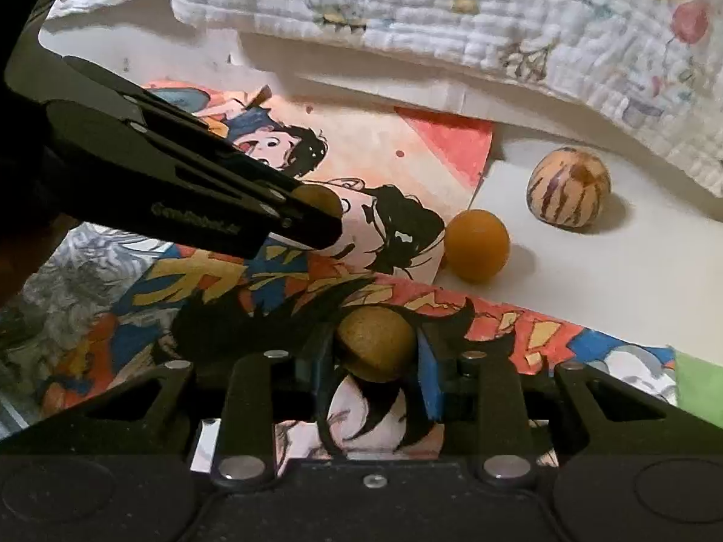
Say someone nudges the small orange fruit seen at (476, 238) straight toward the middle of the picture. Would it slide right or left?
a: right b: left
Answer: b
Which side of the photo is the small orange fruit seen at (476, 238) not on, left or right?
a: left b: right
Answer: a
